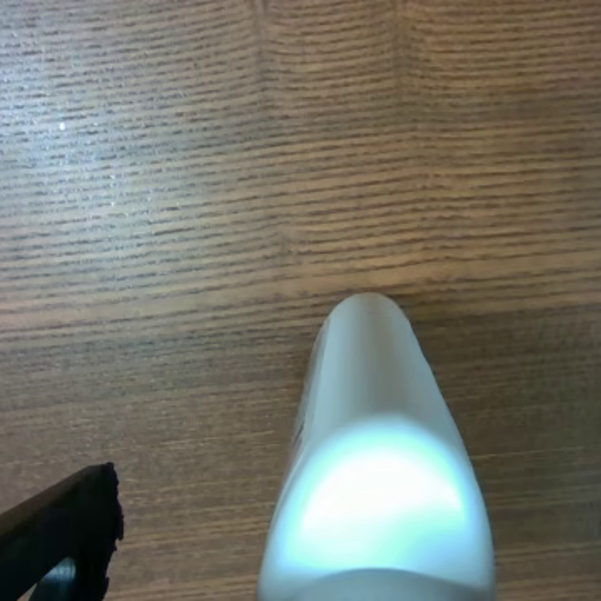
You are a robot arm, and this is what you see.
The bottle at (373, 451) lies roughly 1.3 in from the fingertips.
